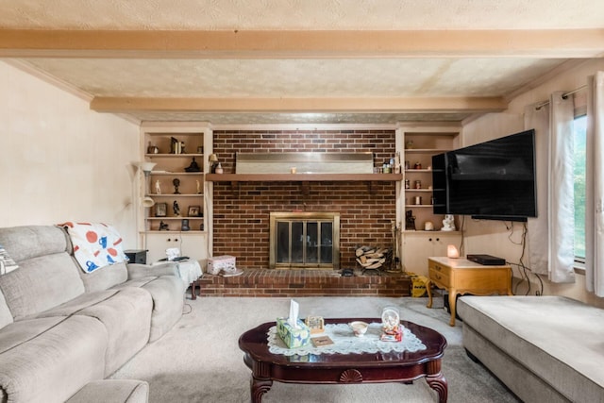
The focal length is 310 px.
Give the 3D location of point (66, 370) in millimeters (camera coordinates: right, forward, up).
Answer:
(-1152, 1519, -826)

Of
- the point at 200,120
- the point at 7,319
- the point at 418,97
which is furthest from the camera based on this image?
the point at 200,120

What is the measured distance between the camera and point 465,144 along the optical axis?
4.09 meters

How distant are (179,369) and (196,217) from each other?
2.42 metres

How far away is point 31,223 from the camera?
102 inches

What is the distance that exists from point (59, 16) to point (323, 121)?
9.40ft

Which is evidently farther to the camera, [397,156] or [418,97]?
[397,156]

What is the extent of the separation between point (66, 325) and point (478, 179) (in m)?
3.63

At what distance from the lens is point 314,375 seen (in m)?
1.51

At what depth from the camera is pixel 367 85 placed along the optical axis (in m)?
2.96

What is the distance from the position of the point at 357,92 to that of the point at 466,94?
3.83 ft

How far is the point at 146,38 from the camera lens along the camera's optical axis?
2010mm

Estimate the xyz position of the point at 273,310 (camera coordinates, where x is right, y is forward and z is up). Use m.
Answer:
(-0.31, 3.34, -1.18)

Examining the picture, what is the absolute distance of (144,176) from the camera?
164 inches

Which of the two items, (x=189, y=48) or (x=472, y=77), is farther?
(x=472, y=77)

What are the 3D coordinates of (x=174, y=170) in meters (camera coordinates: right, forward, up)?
(-1.84, 4.47, 0.45)

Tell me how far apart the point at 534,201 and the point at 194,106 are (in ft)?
11.1

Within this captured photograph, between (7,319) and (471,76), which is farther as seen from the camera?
(471,76)

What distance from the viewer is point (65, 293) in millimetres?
2307

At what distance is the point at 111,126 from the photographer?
3.71 m

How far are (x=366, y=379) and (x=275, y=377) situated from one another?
450 mm

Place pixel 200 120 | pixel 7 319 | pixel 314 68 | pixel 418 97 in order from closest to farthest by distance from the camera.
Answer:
pixel 7 319 < pixel 314 68 < pixel 418 97 < pixel 200 120

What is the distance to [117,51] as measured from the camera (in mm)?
2049
